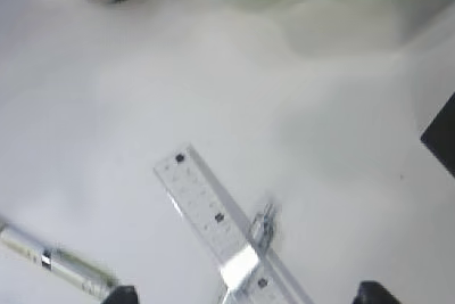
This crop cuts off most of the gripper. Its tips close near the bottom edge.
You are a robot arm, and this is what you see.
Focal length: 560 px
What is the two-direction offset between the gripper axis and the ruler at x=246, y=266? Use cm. 0.6 cm to the right; 11.5 cm down.
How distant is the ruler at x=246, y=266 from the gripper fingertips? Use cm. About 22.1 cm.
